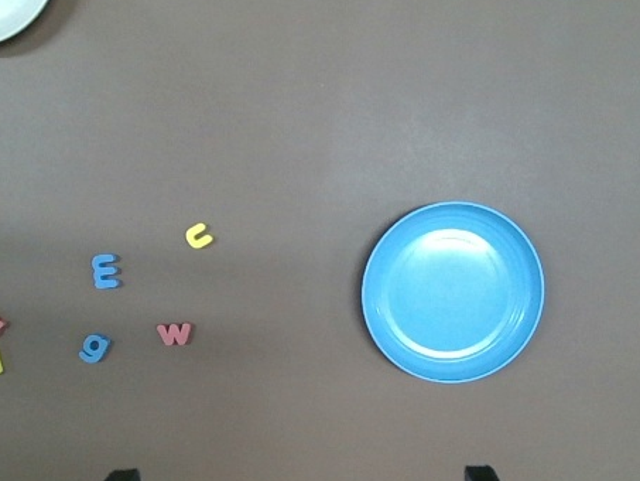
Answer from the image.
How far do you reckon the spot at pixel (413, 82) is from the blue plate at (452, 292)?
9in.

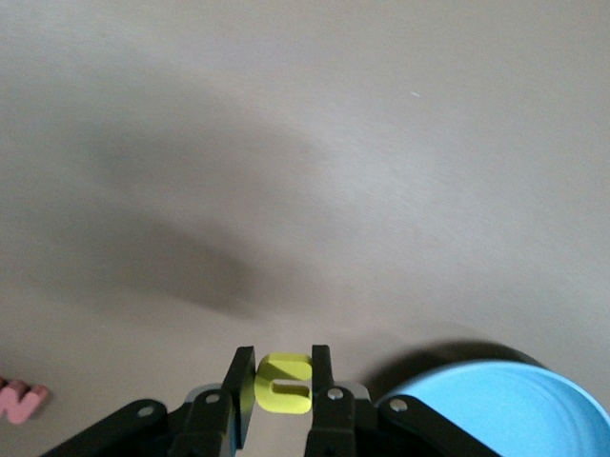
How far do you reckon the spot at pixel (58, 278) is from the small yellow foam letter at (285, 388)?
6in.

